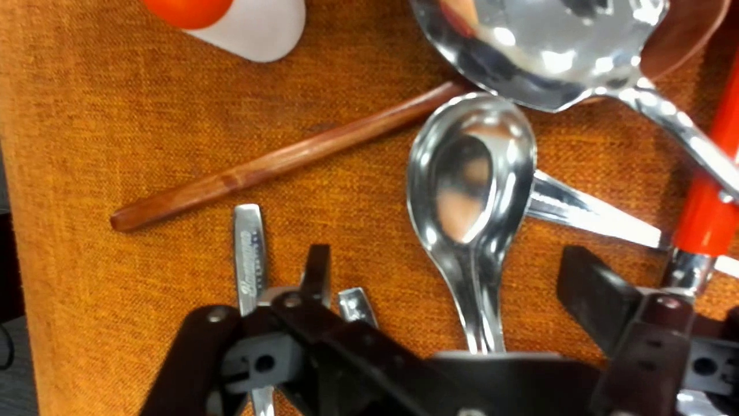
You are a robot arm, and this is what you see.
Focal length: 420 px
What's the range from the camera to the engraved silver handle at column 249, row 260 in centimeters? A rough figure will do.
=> Close to 17 cm.
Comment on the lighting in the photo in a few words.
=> Bright, with shiny reflections on metal
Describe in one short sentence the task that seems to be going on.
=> A gripper is positioned over assorted utensils on an orange cloth surface, seemingly to pick one up.
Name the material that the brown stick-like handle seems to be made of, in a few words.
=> Polished wood
